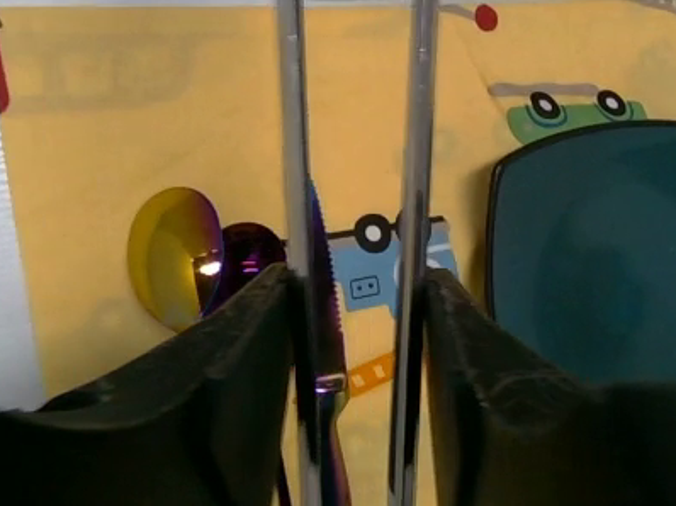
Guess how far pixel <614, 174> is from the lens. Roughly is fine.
~34 centimetres.

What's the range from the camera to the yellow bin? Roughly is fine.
Not in view.

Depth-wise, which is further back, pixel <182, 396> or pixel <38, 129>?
Pixel <38, 129>.

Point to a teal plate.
<625, 252>

